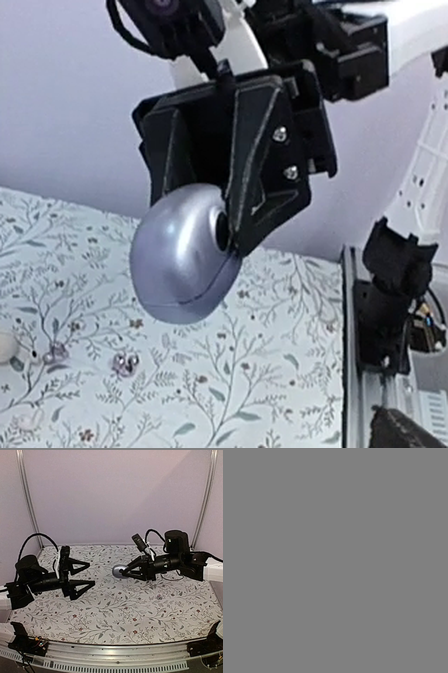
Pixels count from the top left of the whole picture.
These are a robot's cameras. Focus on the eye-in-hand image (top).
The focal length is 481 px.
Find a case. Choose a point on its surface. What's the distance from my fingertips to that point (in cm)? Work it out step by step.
Where the fingertips would meet: pixel (164, 442), depth ≈ 9.4 cm
Case: pixel (182, 255), depth ≈ 15.7 cm
Ahead = object depth − fingertip depth = 15.7 − 9.4 = 6.3 cm
Right of the fingertips ≈ 0.6 cm
Down from the fingertips ≈ -3.3 cm
Straight-line distance = √(ahead² + right² + down²) = √(6.3² + 0.6² + (-3.3)²) = 7.1 cm
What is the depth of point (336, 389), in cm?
48.8
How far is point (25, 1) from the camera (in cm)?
80.1
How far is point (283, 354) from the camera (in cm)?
53.8
